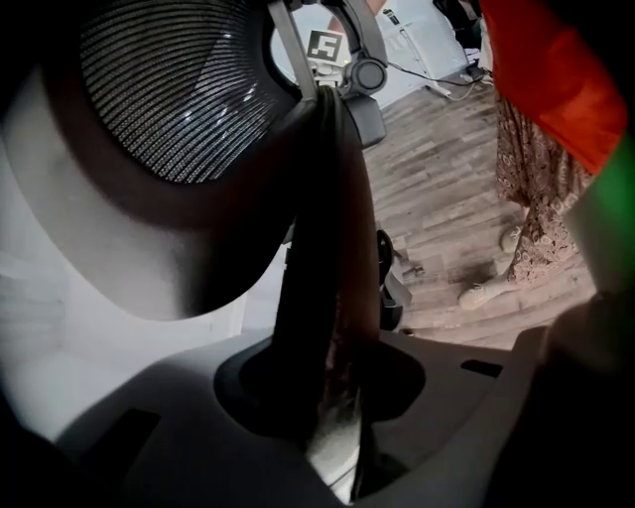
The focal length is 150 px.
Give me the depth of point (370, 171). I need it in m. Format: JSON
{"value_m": 1.384}
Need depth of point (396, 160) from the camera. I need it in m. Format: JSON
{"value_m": 1.186}
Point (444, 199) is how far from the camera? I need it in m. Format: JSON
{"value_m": 0.812}
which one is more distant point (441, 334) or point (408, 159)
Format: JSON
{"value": "point (408, 159)"}
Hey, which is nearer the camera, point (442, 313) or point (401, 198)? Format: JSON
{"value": "point (442, 313)"}
